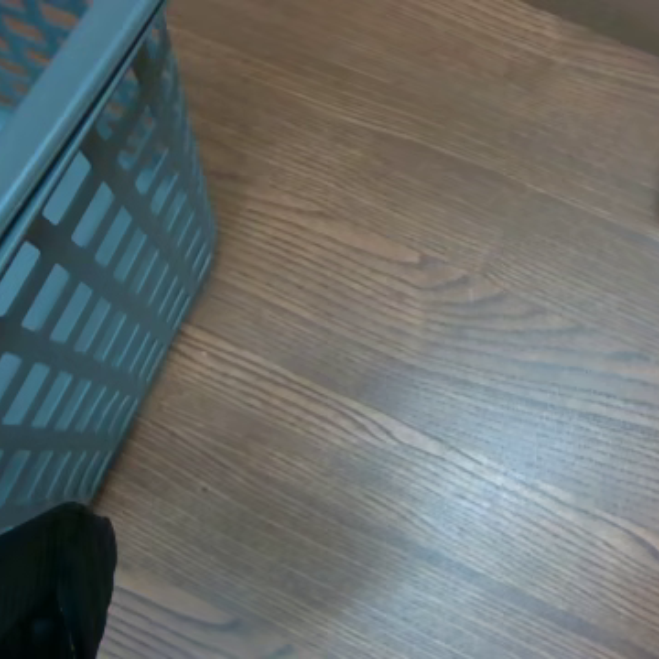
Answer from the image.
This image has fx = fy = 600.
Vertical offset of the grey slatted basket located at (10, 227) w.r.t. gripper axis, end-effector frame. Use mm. Up by 26 millimeters.
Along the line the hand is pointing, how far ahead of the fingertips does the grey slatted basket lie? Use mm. 87 millimeters.
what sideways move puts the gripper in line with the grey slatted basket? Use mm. Left by 104 millimeters.
